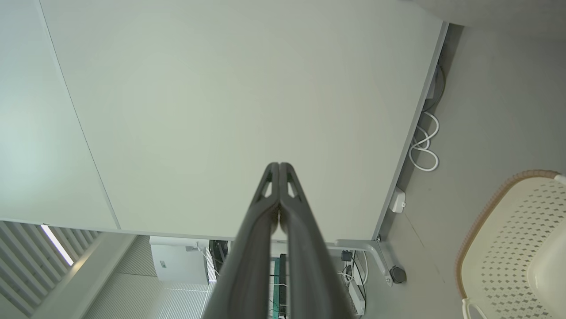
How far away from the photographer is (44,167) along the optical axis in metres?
0.81

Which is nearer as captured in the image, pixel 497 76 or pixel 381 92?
pixel 497 76

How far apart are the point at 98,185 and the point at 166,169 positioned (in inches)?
12.34

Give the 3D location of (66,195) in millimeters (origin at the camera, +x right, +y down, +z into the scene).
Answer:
(-919, 163, 881)

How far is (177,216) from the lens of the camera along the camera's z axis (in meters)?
0.94

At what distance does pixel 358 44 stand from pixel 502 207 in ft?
1.67

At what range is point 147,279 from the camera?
2.65 metres

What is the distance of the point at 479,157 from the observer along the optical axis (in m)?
0.54

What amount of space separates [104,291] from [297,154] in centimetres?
330.5

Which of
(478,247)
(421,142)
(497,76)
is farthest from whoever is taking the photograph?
(421,142)

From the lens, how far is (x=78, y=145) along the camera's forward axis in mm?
767

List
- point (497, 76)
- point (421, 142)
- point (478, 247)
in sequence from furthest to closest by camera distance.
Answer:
point (421, 142), point (497, 76), point (478, 247)

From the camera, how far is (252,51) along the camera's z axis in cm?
62.3

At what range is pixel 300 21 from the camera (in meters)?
0.58

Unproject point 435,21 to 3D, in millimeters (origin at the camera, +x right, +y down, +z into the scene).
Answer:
(427, -375, 575)

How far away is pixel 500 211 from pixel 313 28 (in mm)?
585

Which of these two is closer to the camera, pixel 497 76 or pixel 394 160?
pixel 497 76

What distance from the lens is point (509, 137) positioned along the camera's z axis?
464 mm

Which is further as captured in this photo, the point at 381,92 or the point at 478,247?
the point at 381,92

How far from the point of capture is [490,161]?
0.51 m

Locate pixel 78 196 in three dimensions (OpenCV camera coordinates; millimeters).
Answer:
(-862, 164, 881)

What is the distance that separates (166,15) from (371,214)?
1005mm

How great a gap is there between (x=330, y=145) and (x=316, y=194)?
0.713 ft
